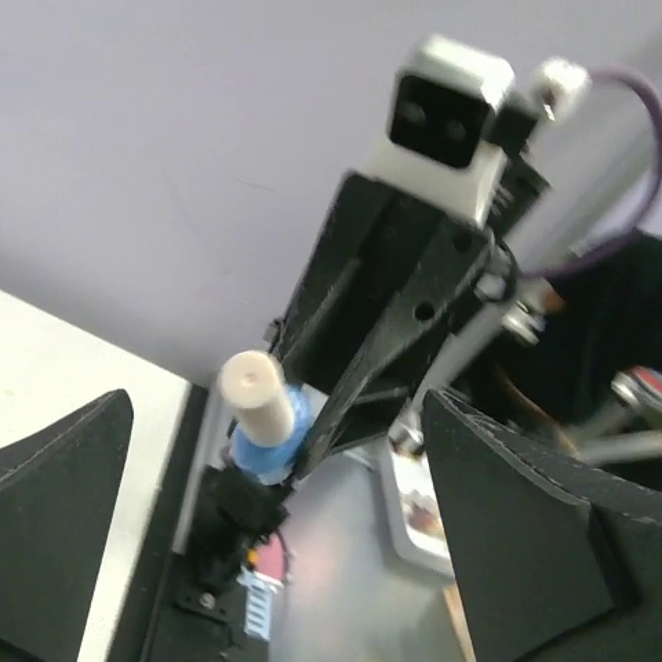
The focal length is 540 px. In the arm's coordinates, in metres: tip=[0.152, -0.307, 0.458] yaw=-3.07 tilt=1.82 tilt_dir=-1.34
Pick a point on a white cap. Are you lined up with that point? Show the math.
White cap: at (253, 378)
Spot straight below the gripper: (275, 401)
Gap right in the picture: about -0.011 m
Gap up in the picture: about -0.006 m, after correcting for the viewing angle (in raw pixels, the point is above the landing spot)
Picture right, in the arm's axes = (cos(yaw), sin(yaw)) = (cos(-3.07), sin(-3.07)) = (-0.997, -0.072)
Picture up, in the arm's axes = (-sin(yaw), cos(yaw)) = (0.072, -0.997)
Move = gap right * picture right + gap up * picture up = -0.011 * (-0.997, -0.072) + (-0.006) * (0.072, -0.997) = (0.011, 0.007) m
New position = tip + move = (0.152, -0.307) + (0.011, 0.007) = (0.163, -0.300) m
Distance to move = sqrt(0.011^2 + 0.007^2) = 0.013 m
Lined up (within 0.02 m)? 0.013 < 0.02, so yes
